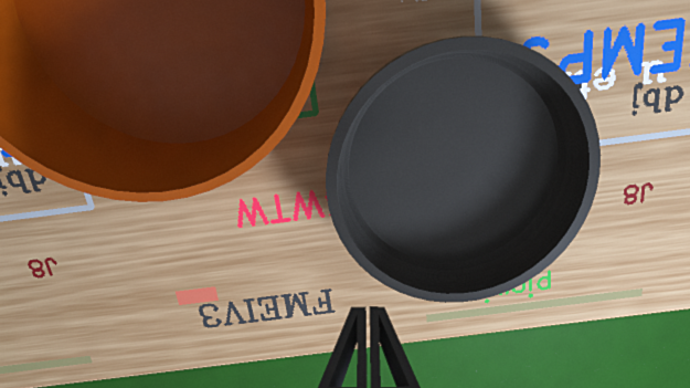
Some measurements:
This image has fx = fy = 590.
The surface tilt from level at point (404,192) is 0°.
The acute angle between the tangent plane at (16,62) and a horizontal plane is 80°.
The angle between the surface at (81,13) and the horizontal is 0°.
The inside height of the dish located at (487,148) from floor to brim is 23 mm.
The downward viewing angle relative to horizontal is 71°.
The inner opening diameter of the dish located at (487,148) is 112 mm.
